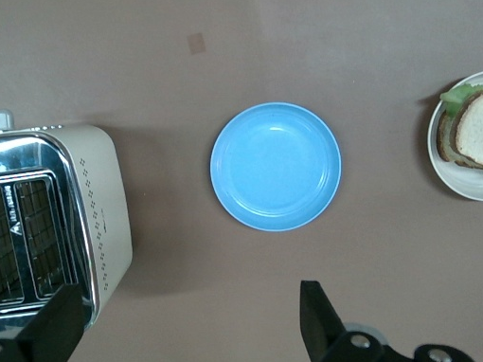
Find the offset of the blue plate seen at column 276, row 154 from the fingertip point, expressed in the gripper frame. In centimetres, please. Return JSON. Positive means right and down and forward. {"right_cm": 10.1, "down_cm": -1.9, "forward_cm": 41.1}
